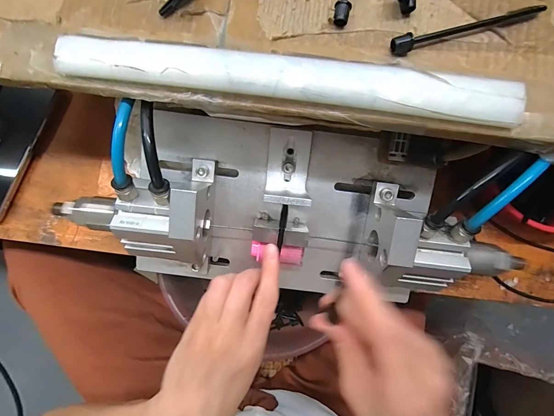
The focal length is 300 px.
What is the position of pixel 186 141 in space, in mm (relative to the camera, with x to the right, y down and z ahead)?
(-85, -62, 277)

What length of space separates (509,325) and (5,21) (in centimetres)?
98.1

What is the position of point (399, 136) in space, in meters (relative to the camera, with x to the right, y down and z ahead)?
(0.103, -0.060, 0.252)

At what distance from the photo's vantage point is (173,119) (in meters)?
0.275

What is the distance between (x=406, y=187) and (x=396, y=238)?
0.079m

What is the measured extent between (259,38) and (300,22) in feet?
0.101

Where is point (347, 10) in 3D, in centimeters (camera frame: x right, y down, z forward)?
(4.5, -12.8, 19.1)

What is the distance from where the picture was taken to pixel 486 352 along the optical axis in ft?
1.919

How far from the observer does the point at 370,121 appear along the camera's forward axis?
7.59 inches

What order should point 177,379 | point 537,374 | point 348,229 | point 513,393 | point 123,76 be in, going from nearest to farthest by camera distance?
point 123,76, point 177,379, point 348,229, point 537,374, point 513,393

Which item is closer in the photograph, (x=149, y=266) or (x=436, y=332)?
(x=149, y=266)

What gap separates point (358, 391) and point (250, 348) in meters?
0.074

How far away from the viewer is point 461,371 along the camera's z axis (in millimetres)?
561

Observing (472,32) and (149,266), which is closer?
(472,32)

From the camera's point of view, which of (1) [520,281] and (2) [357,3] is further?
(1) [520,281]

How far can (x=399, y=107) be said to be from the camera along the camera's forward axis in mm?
183

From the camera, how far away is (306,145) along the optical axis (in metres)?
0.269

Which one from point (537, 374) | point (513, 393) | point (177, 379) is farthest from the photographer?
point (513, 393)

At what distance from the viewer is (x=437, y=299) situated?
2.208 feet

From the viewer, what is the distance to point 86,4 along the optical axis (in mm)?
205

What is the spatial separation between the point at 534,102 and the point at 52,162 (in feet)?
1.447

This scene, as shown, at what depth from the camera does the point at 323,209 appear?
289mm

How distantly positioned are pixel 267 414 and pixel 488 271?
0.282 m
